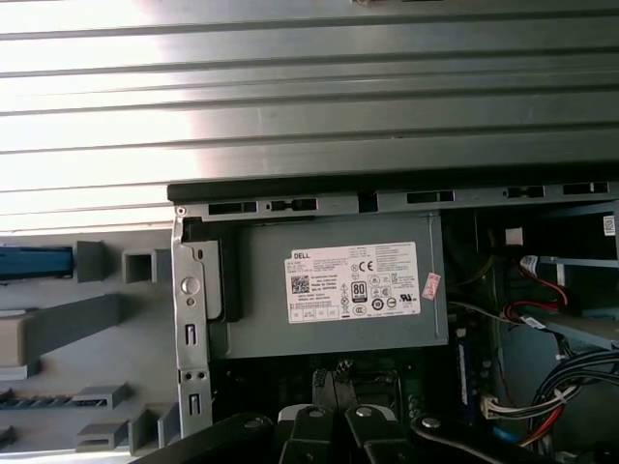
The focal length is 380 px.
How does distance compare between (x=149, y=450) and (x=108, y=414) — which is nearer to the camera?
(x=149, y=450)

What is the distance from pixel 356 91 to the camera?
38.4 centimetres

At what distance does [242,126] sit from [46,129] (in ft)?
0.638

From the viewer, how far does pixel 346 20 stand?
386 mm

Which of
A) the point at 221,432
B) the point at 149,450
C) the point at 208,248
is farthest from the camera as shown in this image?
the point at 149,450

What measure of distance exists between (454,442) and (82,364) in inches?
14.93

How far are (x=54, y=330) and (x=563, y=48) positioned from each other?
1.723 feet

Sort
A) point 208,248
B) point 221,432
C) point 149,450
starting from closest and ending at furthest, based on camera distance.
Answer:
point 221,432 → point 208,248 → point 149,450

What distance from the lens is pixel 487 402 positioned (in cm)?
33.9

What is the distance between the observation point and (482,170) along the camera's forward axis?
0.708ft

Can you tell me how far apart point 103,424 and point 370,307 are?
30.2 centimetres

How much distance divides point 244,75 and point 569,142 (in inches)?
13.24

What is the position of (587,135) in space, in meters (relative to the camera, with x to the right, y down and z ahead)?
(0.284, -0.102, 0.386)

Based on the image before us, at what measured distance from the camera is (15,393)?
1.188 ft

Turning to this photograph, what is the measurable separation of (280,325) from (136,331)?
0.702 feet

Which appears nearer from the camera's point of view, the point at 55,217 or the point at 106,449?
the point at 106,449

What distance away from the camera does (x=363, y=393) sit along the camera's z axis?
354mm

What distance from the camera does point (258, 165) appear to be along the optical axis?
0.380 metres

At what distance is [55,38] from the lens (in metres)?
0.379

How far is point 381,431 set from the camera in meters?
0.099

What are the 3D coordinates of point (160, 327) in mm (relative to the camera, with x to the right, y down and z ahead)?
(-145, 88, 369)

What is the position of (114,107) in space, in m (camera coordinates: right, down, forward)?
(-0.194, -0.128, 0.379)

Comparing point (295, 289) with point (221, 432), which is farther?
point (295, 289)
